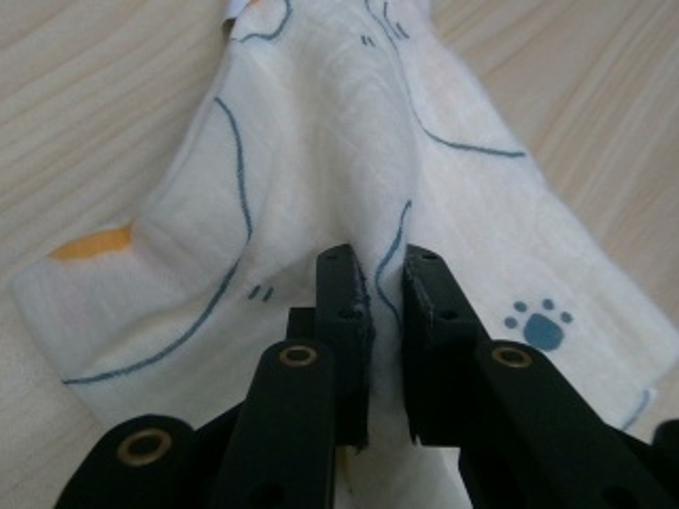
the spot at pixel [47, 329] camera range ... 0.091 m
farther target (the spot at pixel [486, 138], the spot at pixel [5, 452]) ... The spot at pixel [486, 138]
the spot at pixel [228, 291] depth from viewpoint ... 0.093 m
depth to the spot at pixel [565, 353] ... 0.110 m
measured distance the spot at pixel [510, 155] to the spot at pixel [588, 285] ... 0.044 m
